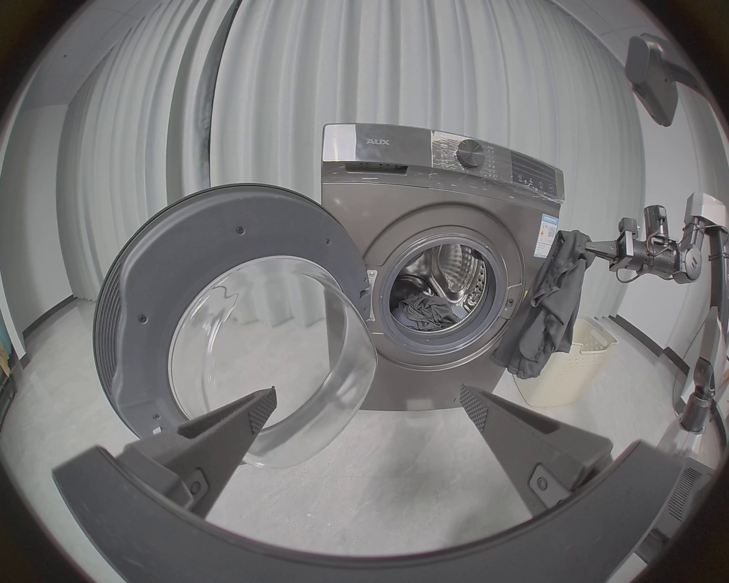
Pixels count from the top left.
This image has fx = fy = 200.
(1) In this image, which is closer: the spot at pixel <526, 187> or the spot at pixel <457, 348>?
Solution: The spot at pixel <526, 187>.
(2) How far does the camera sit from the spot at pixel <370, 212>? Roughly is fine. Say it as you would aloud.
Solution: Thirty-nine centimetres.
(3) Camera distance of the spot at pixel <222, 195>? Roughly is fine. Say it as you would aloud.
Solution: Sixteen centimetres.
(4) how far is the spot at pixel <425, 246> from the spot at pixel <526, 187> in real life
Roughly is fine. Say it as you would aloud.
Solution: Twenty-eight centimetres.
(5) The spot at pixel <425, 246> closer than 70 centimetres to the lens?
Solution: Yes.
